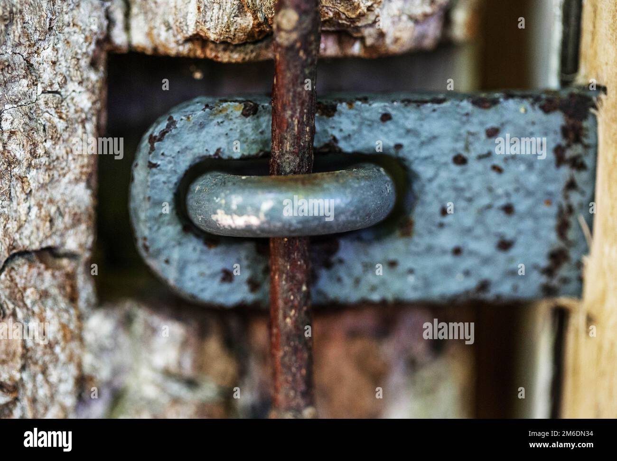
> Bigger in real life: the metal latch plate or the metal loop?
metal latch plate
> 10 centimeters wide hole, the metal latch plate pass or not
yes
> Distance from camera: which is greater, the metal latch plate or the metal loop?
metal latch plate
